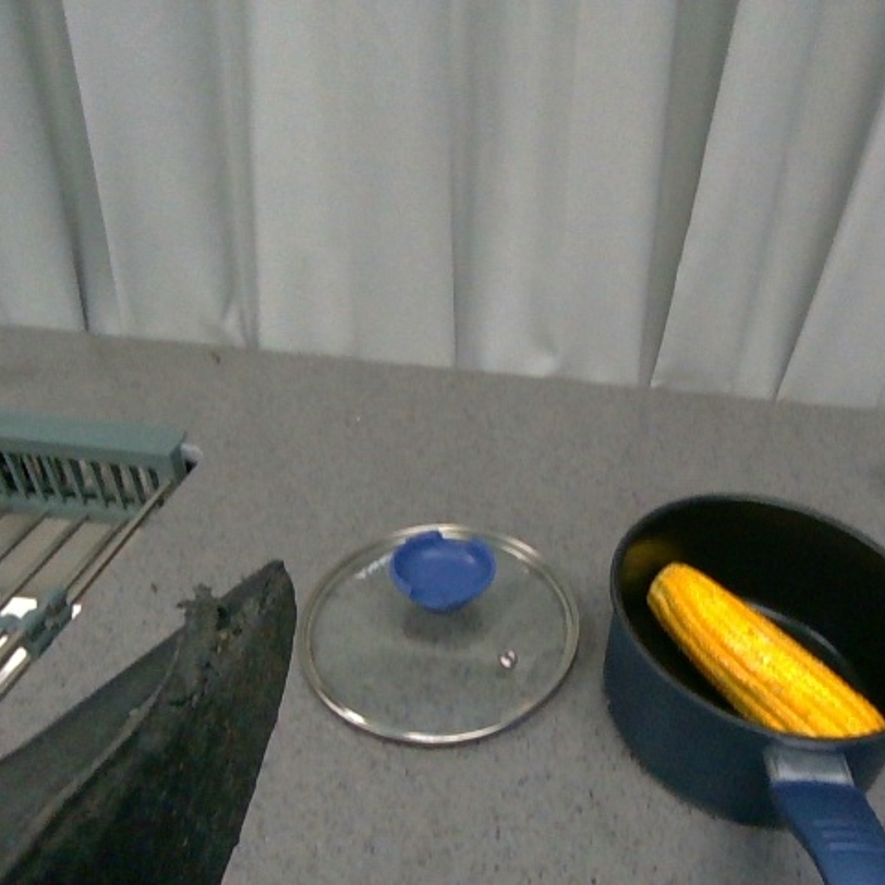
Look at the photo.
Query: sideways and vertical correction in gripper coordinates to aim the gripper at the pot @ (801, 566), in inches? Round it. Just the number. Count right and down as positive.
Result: [6, 8]
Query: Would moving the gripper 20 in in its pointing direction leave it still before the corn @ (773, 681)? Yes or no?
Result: no
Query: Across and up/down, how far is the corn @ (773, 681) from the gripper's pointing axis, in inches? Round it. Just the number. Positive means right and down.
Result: [4, 8]
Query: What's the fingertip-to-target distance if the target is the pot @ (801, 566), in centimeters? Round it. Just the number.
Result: 38
